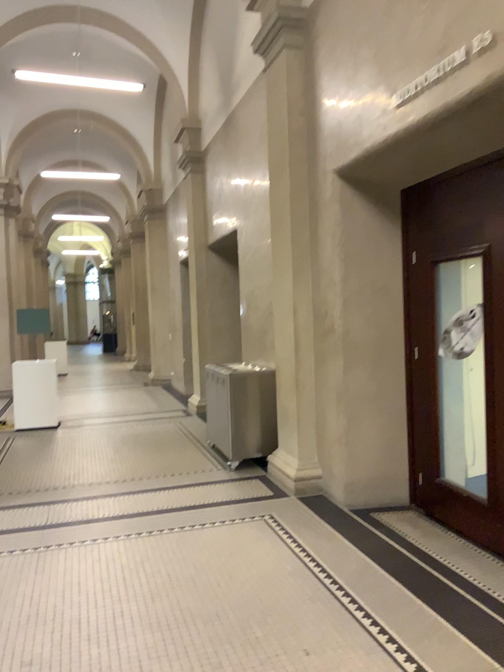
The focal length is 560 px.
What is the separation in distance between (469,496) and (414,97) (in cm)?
267

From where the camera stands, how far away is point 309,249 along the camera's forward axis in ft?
16.1

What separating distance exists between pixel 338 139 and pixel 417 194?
2.44ft

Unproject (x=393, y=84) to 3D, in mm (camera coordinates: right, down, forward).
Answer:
(911, -1560, 3570)

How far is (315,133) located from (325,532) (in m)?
3.24

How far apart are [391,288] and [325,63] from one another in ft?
6.29

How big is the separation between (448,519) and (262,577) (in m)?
1.51

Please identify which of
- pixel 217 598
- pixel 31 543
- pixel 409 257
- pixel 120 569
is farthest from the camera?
pixel 409 257

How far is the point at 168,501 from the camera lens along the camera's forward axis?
4730 millimetres

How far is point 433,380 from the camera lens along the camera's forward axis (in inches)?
169

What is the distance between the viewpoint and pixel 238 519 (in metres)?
4.34

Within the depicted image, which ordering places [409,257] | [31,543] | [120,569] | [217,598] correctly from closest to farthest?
[217,598] → [120,569] → [31,543] → [409,257]

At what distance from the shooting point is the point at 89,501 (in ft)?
15.4

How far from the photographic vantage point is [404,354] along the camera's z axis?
4.43 meters

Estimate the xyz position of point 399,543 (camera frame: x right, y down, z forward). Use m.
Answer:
(1.02, 1.48, 3.85)

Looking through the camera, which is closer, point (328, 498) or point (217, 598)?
point (217, 598)

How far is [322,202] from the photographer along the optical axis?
4.60 meters

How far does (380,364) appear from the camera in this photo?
460cm

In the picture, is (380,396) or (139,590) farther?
(380,396)

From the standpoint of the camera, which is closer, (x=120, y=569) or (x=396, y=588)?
(x=396, y=588)

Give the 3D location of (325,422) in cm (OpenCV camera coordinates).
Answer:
(62, 78, 464)

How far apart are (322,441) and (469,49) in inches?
120

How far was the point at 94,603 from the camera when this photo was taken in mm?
3154
